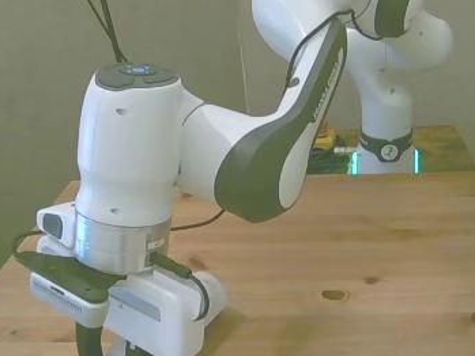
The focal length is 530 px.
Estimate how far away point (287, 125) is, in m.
0.500
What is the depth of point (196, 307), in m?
0.477
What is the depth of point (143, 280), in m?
0.482
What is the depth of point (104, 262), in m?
0.469
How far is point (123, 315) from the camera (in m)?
0.505
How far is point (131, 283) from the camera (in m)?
0.489
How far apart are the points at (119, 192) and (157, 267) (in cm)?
8.2
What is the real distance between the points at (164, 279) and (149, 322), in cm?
4.4
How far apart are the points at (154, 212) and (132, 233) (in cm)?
2.6
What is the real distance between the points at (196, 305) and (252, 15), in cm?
34.6
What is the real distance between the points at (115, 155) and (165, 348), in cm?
18.1
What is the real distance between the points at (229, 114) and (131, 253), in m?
0.159
